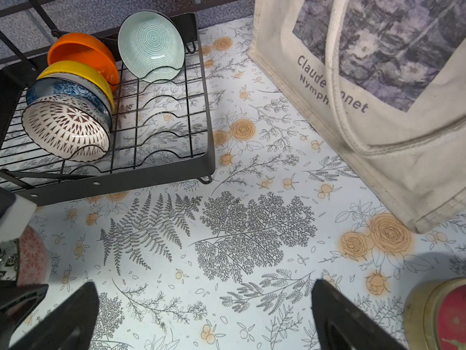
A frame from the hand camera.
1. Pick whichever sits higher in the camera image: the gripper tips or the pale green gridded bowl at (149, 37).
the pale green gridded bowl at (149, 37)
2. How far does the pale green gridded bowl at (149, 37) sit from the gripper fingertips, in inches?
15.9 inches
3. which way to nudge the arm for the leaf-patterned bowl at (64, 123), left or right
left
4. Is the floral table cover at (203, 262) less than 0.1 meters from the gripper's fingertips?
no
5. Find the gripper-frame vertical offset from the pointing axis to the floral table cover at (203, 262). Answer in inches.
down 5.2 inches
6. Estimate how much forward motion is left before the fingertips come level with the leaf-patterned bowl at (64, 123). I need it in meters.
0.279 meters
